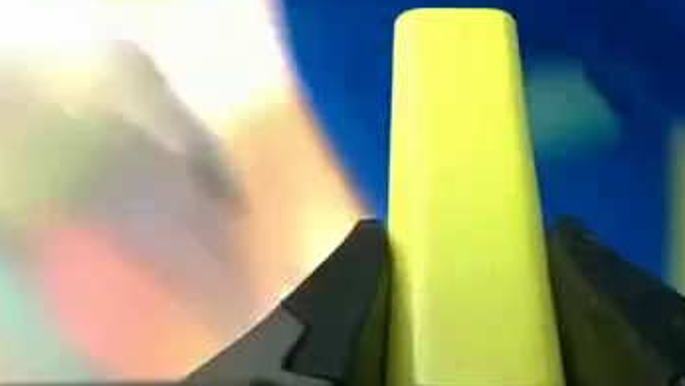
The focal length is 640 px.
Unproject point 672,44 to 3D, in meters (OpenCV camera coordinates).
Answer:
(0.154, -0.069, 0.281)

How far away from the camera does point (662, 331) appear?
0.214 ft

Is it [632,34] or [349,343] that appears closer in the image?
[349,343]

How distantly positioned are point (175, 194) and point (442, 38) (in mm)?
175

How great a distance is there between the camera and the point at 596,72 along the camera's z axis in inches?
10.94

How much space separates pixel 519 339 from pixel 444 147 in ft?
0.111

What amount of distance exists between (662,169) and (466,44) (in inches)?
6.29

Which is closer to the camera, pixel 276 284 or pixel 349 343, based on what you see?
pixel 349 343

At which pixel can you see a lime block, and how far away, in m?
(456,200), 0.098 m

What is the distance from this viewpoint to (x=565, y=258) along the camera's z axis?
0.087 metres

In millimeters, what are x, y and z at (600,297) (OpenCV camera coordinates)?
(31, 12, 74)

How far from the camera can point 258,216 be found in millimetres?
255

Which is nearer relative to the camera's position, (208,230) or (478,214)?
(478,214)

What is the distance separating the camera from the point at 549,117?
0.863 feet

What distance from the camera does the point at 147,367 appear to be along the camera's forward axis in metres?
0.223

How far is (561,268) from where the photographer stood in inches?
3.38

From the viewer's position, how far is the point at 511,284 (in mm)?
89

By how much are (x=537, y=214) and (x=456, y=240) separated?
1.4 centimetres
